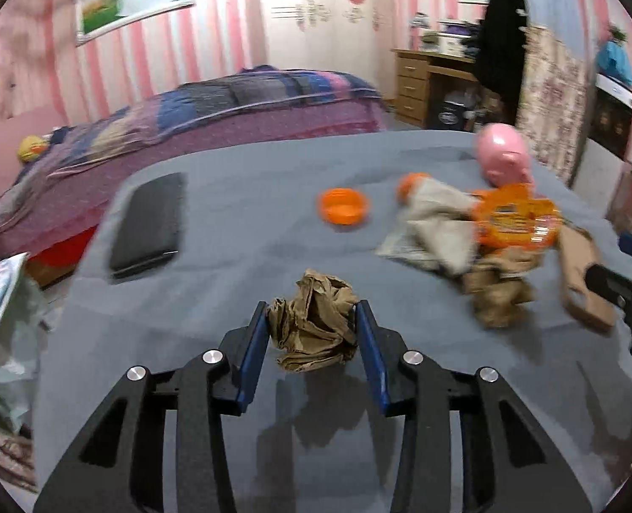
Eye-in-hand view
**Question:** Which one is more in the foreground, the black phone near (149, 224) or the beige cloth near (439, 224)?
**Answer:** The beige cloth

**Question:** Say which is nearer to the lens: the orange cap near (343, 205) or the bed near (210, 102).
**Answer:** The orange cap

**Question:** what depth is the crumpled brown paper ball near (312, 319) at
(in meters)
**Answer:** Around 0.115 m

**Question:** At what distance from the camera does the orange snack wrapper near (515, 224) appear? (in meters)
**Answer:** Around 0.187 m

